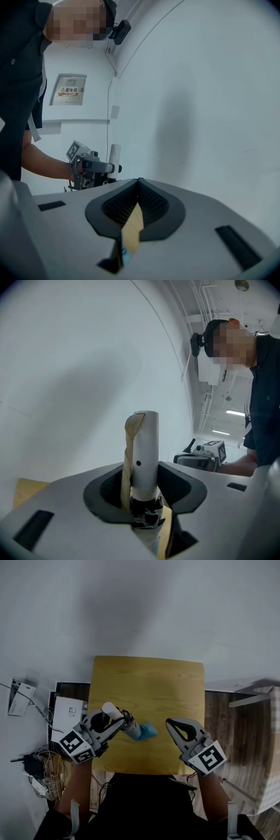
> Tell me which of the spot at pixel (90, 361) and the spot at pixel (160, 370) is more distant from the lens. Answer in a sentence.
The spot at pixel (160, 370) is the farther one.
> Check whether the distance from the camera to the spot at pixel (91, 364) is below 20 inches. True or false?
True
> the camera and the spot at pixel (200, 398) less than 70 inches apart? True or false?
False
